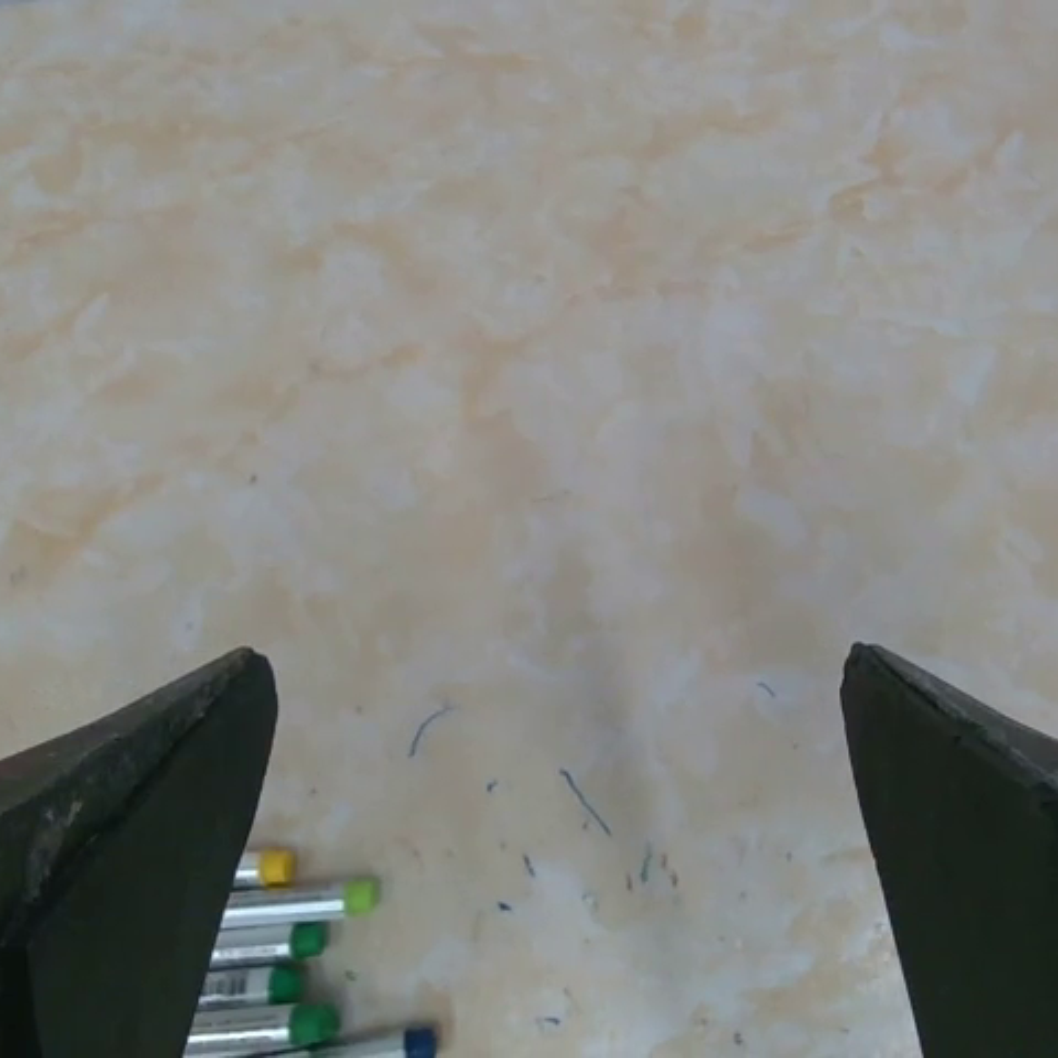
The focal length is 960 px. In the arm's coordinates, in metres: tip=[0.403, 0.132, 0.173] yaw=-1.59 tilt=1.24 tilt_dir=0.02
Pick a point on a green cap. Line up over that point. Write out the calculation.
Green cap: pixel (311, 1015)
Going straight down, the gripper lands at: (608, 784)
Gap right in the picture ≈ -0.083 m
Gap up in the picture ≈ -0.065 m
Picture right, in the arm's axes = (cos(yaw), sin(yaw)) = (cos(-1.59), sin(-1.59)) = (-0.019, -1.000)
Picture up, in the arm's axes = (-sin(yaw), cos(yaw)) = (1.000, -0.019)
Move = gap right × picture right + gap up × picture up = -0.083 × (-0.019, -1.000) + (-0.065) × (1.000, -0.019) = (-0.063, 0.084) m
Goal = tip + move = (0.403, 0.132) + (-0.063, 0.084) = (0.340, 0.216) m
Distance to move = √((-0.063)² + 0.084²) = 0.105 m
Lined up already (within 0.02 m)? 0.105 ≥ 0.02, so no
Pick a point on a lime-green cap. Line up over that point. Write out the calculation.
Lime-green cap: pixel (358, 891)
Going straight down, the gripper lands at: (608, 784)
Gap right in the picture ≈ -0.075 m
Gap up in the picture ≈ -0.031 m
Picture right, in the arm's axes = (cos(yaw), sin(yaw)) = (cos(-1.59), sin(-1.59)) = (-0.019, -1.000)
Picture up, in the arm's axes = (-sin(yaw), cos(yaw)) = (1.000, -0.019)
Move = gap right × picture right + gap up × picture up = -0.075 × (-0.019, -1.000) + (-0.031) × (1.000, -0.019) = (-0.030, 0.076) m
Goal = tip + move = (0.403, 0.132) + (-0.030, 0.076) = (0.373, 0.208) m
Distance to move = √((-0.030)² + 0.076²) = 0.082 m
Lined up already (within 0.02 m)? 0.082 ≥ 0.02, so no
